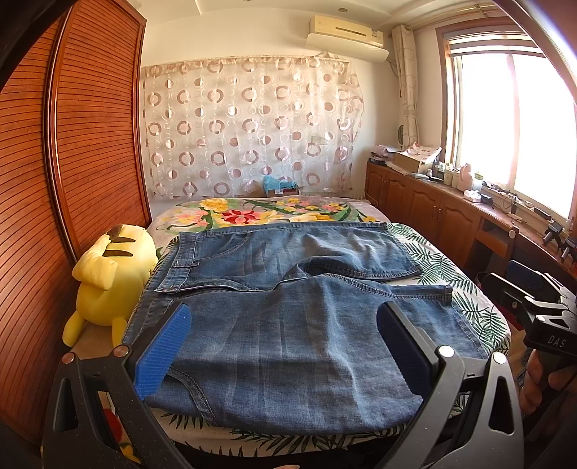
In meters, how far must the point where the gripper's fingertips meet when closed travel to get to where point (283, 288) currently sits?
0.187

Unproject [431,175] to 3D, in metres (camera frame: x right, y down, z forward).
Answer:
(1.343, -0.617, 1.630)

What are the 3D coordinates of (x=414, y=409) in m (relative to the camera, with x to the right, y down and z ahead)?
(0.141, 0.178, 0.158)

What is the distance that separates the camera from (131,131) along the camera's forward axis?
3.066ft

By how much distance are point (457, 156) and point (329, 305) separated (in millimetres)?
2243

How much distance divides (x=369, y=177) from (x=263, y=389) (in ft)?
8.125

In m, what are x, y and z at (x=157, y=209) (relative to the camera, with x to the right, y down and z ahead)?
(-1.356, -0.364, 2.114)

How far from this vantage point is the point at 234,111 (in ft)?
6.050

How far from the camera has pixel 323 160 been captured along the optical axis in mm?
2196

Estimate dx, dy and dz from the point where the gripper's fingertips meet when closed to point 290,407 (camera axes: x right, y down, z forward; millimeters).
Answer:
(7, 131, 52)

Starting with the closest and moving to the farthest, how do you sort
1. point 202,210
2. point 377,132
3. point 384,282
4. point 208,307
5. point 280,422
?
point 280,422
point 208,307
point 384,282
point 202,210
point 377,132

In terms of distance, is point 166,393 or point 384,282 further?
point 384,282

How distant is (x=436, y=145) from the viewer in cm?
164.9

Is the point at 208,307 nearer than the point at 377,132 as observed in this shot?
Yes

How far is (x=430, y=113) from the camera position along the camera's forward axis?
1.592m

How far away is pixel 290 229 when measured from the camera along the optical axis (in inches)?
22.23

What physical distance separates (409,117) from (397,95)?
478mm

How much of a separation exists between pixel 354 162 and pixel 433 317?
7.449 ft

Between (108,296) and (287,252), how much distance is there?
1.621 ft

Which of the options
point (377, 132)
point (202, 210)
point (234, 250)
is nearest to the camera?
point (234, 250)

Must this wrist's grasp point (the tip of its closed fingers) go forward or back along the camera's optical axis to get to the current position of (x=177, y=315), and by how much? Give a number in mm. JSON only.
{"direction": "back", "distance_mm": 37}

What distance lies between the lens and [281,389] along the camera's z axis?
20.1 cm

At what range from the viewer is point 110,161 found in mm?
775

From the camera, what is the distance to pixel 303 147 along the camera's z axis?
6.990 feet

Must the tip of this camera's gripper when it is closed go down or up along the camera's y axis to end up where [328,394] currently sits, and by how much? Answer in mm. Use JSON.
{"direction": "down", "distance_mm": 126}

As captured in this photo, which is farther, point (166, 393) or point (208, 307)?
point (208, 307)

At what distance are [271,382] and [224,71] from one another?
2.355 meters
